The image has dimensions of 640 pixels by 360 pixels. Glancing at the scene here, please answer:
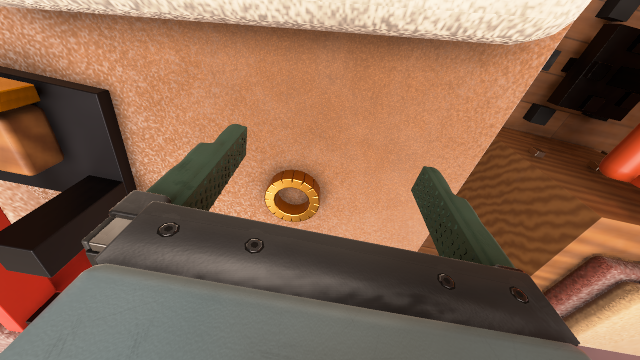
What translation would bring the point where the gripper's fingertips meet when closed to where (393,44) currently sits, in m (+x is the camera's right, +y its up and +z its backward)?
(0.069, 0.132, -0.103)

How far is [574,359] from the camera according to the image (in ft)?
0.17

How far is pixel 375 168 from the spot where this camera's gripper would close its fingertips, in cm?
20.2

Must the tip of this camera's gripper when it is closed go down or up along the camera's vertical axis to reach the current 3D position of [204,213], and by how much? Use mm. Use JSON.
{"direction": "down", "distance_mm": 22}

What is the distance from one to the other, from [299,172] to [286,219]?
8.0 cm

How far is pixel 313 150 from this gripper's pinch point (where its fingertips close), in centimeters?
18.3

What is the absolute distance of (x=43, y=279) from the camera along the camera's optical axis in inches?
15.27

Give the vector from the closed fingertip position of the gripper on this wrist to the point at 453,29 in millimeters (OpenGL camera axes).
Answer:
(98, 108, -40)

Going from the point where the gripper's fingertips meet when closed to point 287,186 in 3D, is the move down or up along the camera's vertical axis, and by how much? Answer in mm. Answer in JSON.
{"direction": "down", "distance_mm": 22}

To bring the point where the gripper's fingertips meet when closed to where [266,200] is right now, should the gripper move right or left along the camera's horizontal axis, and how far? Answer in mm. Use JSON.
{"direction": "left", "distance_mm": 88}

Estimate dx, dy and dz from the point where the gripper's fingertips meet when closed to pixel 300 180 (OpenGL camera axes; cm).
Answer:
(-3.6, -1.3, -17.9)

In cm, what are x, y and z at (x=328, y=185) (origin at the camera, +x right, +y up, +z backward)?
(1.3, -0.8, -36.3)

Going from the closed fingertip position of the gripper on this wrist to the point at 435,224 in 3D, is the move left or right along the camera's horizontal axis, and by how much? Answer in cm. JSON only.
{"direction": "right", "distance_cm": 5.1}

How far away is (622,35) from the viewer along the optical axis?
0.75m

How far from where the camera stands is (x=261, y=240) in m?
0.06

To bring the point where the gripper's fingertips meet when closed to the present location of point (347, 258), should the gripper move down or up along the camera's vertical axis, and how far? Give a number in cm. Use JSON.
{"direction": "down", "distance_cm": 3.3}

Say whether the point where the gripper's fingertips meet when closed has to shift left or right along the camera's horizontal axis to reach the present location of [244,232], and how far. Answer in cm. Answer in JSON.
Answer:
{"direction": "left", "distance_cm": 2.8}

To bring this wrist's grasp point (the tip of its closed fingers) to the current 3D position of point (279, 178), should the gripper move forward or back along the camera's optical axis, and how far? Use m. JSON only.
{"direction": "forward", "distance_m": 0.183}

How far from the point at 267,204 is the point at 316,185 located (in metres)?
0.08

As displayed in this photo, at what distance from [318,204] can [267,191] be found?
76mm
